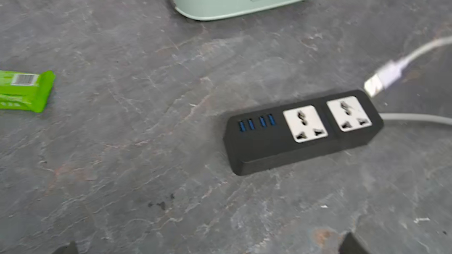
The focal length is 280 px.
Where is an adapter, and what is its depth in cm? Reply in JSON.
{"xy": [273, 136], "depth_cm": 27.3}
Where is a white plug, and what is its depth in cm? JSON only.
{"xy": [306, 126], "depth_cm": 28.1}
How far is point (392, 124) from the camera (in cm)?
32.1
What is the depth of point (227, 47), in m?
0.38
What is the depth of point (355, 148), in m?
0.30
